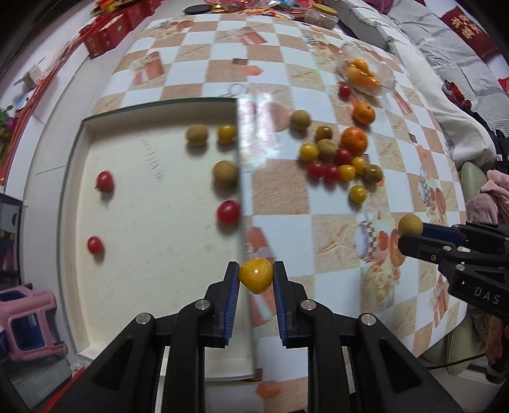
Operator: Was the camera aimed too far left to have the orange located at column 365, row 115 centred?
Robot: yes
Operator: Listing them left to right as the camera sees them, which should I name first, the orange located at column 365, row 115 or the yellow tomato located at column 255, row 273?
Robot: the yellow tomato
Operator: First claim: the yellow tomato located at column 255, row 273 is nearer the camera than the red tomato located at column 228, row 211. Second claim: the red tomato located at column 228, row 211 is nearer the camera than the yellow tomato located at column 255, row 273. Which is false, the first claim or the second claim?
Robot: the second claim
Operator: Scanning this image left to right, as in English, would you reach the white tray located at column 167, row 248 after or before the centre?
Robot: before
